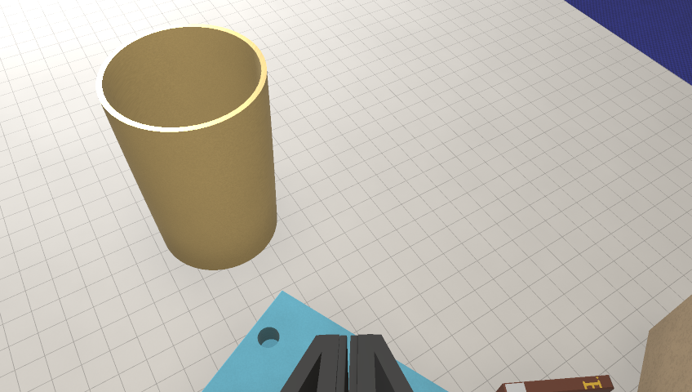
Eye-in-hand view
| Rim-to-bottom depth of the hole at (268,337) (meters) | 0.017 |
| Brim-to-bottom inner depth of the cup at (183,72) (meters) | 0.128 |
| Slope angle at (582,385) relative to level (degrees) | 1 |
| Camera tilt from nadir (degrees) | 38 |
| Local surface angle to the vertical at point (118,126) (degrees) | 1 |
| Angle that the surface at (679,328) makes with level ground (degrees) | 90 |
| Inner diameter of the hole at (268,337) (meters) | 0.012 |
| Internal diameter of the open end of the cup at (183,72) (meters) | 0.080 |
